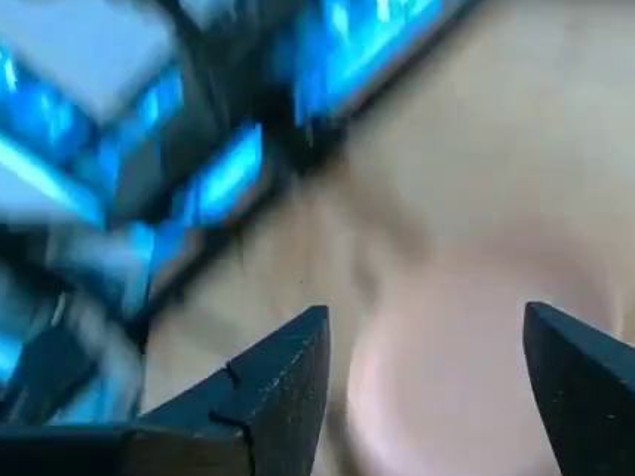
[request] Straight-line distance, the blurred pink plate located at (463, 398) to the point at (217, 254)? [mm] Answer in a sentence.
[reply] From the blurred pink plate located at (463, 398) to the point at (217, 254) it is 488 millimeters.
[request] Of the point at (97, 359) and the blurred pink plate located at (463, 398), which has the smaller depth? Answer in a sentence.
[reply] Of the blurred pink plate located at (463, 398) and the point at (97, 359), the one nearer the lens is the blurred pink plate located at (463, 398).
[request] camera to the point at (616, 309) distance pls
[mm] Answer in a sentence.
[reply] Relative to the camera, the point at (616, 309) sits at a depth of 274 millimeters.
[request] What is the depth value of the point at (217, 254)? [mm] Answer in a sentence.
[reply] The range from the camera to the point at (217, 254) is 728 millimeters.
